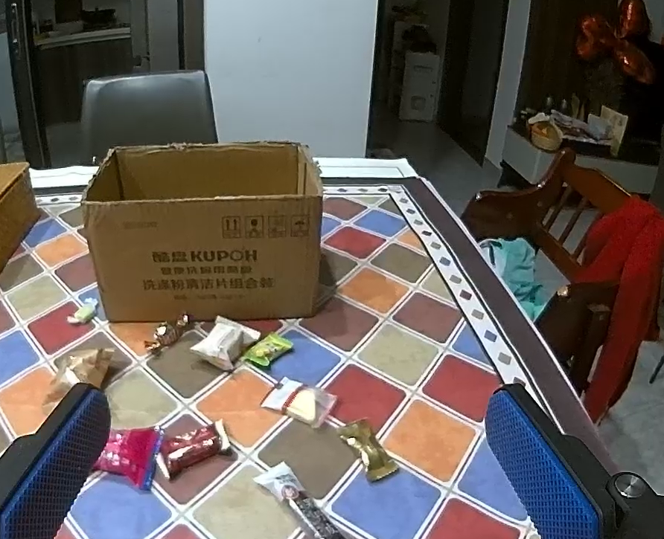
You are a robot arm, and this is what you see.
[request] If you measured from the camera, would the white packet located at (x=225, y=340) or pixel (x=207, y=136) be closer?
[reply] the white packet located at (x=225, y=340)
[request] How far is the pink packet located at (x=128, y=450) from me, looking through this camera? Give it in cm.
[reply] 31.8 centimeters
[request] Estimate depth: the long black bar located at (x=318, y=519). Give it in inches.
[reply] 11.7 inches
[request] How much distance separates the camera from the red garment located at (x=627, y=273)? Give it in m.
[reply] 0.654 meters
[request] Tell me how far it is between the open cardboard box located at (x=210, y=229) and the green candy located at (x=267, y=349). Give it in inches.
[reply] 5.1 inches
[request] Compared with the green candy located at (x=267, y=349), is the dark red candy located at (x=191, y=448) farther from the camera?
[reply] nope
